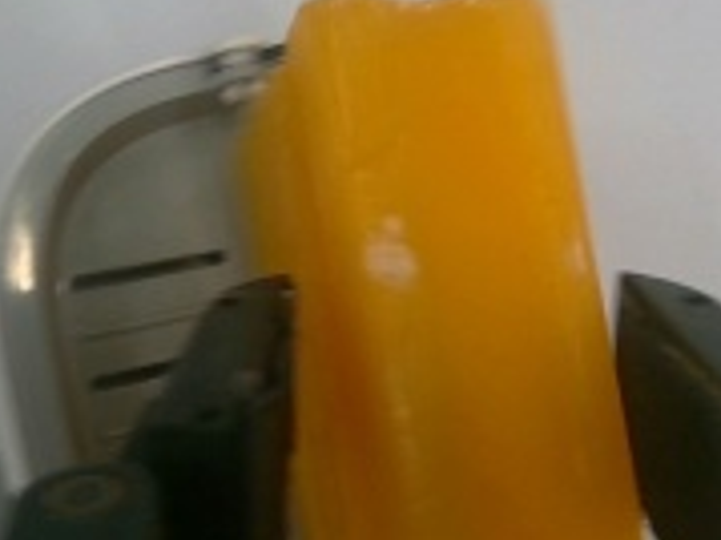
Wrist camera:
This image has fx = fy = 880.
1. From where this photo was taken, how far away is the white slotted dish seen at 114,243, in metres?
That's 0.138 meters.
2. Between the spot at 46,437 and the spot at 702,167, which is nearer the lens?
The spot at 46,437, it seems.
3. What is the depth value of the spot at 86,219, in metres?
0.135 meters or so.
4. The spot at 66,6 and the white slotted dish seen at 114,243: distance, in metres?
Best guess: 0.070 meters.
